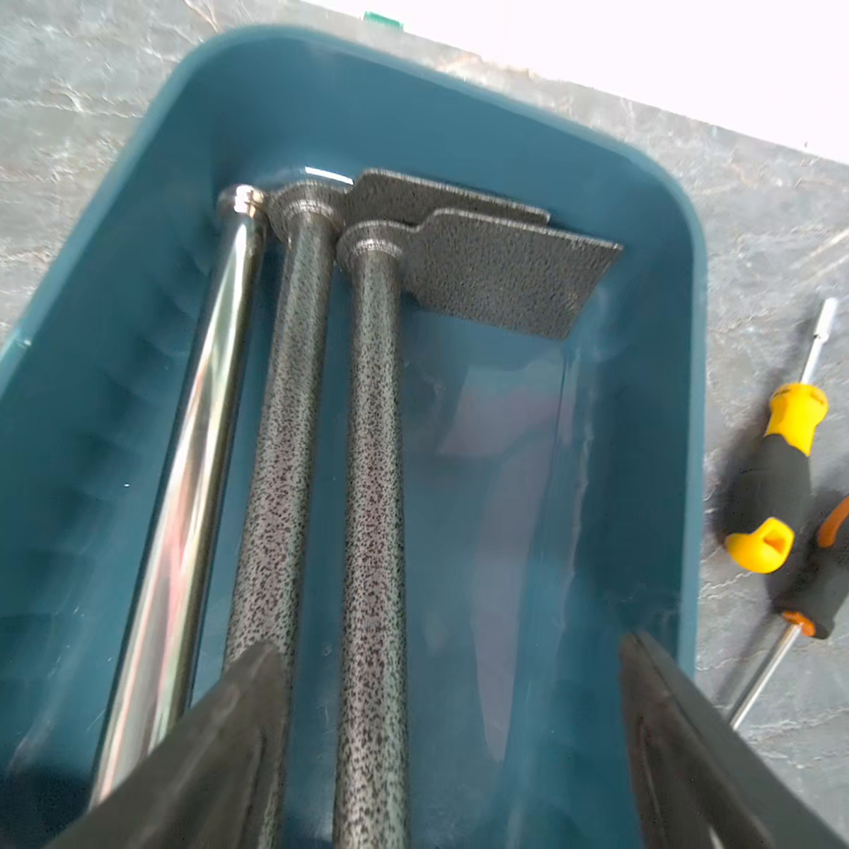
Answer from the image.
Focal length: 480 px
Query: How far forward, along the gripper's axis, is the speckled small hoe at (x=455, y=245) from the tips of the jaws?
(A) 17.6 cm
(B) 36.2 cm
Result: A
